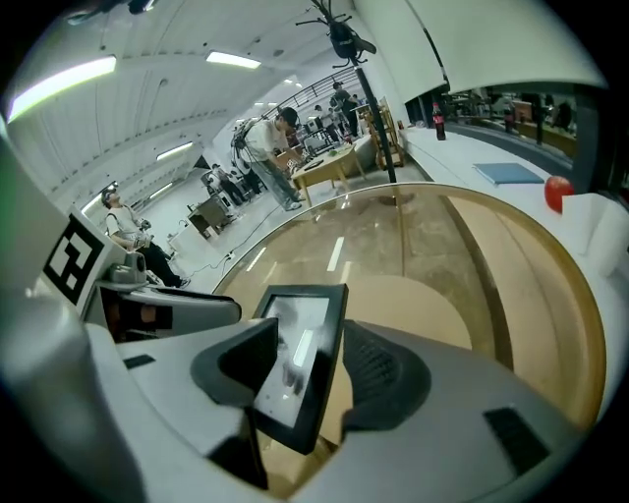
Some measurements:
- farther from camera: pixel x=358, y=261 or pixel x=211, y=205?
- Pixel x=211, y=205.
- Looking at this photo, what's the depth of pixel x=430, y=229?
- 11.0 inches.
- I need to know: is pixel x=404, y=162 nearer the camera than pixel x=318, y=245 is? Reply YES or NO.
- NO.
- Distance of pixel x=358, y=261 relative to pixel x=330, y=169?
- 31.3 inches.
